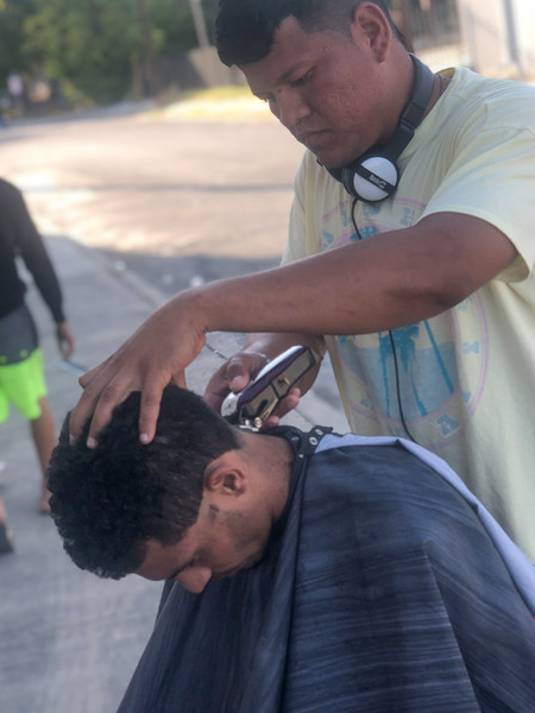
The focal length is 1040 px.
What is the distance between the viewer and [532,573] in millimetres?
1561

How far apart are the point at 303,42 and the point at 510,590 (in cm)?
87

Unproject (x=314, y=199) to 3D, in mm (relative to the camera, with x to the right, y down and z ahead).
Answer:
(88, -294, 1940)

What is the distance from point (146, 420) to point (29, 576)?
3.25 m

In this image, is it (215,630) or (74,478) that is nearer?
(74,478)

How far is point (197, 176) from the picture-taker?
58.3 feet

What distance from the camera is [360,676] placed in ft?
4.97

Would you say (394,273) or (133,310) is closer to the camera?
(394,273)

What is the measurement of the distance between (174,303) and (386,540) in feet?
1.57

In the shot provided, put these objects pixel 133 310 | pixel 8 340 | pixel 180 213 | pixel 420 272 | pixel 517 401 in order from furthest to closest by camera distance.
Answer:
pixel 180 213
pixel 133 310
pixel 8 340
pixel 517 401
pixel 420 272

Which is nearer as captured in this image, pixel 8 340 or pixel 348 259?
pixel 348 259

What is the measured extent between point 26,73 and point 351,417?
72.0 meters

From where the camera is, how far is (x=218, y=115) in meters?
33.1

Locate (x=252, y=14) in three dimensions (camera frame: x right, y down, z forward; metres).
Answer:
(-0.02, -0.50, 1.53)

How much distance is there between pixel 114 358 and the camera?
55.0 inches

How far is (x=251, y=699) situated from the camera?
156 centimetres

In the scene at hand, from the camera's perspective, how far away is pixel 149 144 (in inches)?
1048

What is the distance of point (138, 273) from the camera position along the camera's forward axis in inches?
413

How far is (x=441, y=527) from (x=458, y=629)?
0.48 ft

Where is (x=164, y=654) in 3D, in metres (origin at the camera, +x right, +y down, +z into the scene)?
(-0.18, 0.53, 1.87)

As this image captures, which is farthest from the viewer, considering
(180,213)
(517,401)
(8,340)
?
(180,213)

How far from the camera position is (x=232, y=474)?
1.63m

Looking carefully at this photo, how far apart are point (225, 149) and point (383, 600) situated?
2075 cm
